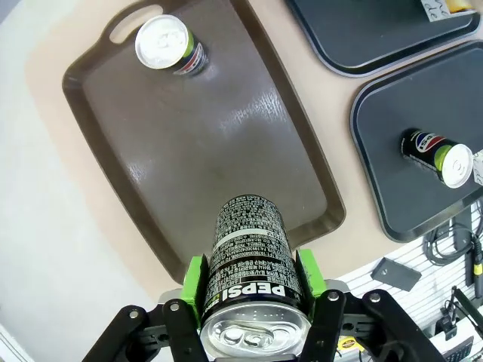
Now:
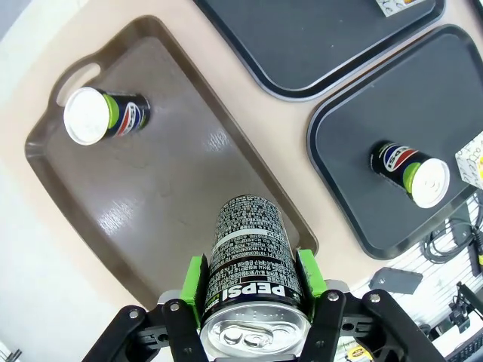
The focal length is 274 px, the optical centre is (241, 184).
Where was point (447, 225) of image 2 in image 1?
[451, 228]
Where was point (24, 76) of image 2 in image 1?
[75, 10]
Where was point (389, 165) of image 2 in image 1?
[420, 147]
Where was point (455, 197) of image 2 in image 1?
[467, 195]
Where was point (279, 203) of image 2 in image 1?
[314, 167]
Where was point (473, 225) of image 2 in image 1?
[474, 234]
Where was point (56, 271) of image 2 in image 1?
[65, 215]
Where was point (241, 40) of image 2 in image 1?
[304, 13]
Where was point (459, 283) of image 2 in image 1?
[454, 287]
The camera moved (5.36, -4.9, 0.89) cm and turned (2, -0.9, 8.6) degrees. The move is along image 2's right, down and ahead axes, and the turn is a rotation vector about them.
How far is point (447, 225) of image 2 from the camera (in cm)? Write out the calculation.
In image 1: (451, 228)
Lens distortion: too large to triangulate
Depth ≈ 51.9 cm
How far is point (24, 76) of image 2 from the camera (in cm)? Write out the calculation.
In image 1: (75, 10)
Lens distortion: too large to triangulate
Depth ≈ 31.6 cm
